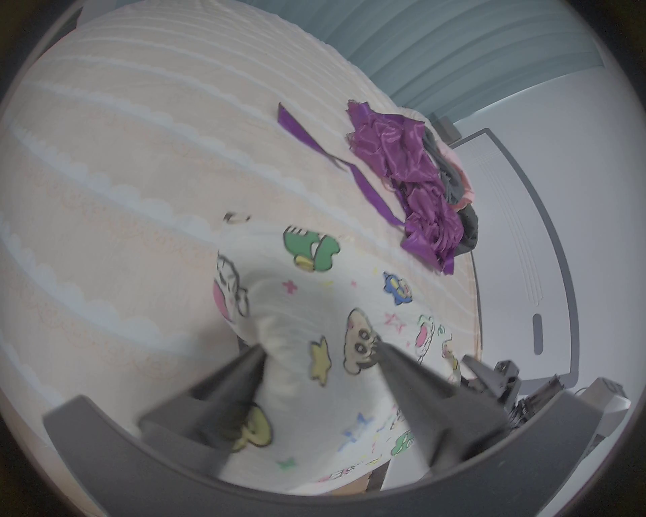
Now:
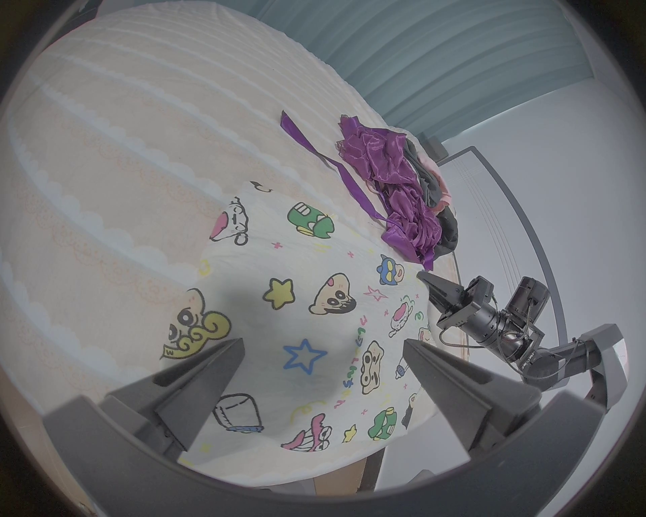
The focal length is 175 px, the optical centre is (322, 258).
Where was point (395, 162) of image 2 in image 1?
[415, 156]
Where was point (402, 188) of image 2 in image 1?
[422, 186]
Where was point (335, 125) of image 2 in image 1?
[343, 113]
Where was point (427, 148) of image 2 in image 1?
[439, 130]
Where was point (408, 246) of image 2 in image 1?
[429, 252]
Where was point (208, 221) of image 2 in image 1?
[199, 273]
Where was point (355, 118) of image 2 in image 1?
[366, 104]
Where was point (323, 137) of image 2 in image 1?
[330, 130]
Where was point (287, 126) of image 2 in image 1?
[286, 122]
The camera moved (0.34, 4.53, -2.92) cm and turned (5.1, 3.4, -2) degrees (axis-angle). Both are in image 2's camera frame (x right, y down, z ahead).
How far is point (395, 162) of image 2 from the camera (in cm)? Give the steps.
Same point in image 1: (415, 156)
Lens distortion: too large to triangulate
Depth by eye ≈ 30.4 cm
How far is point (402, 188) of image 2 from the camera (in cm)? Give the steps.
Same point in image 1: (422, 186)
Lens distortion: too large to triangulate
Depth by eye ≈ 32.9 cm
